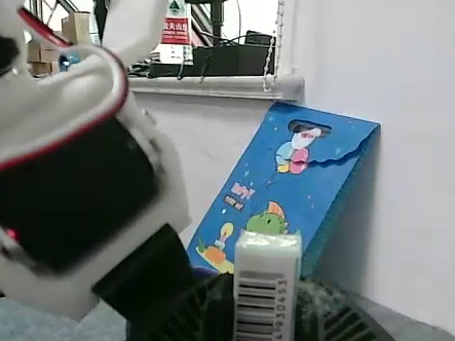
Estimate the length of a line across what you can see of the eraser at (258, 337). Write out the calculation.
Actual span: about 1.5 cm
Edges: (233, 336), (293, 340)
Span in the image = sqrt((293 - 233)^2 + (340 - 336)^2) = 60 px
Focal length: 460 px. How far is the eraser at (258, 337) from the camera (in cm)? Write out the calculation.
Distance = focal length * actual span / span in the image = 460 * 1.5 / 60 = 11.5 cm
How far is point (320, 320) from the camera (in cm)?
10.7
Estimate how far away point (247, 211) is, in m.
0.595
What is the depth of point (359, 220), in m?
0.581
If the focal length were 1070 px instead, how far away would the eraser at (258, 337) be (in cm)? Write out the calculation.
Distance = focal length * actual span / span in the image = 1070 * 1.5 / 60 = 26.8 cm
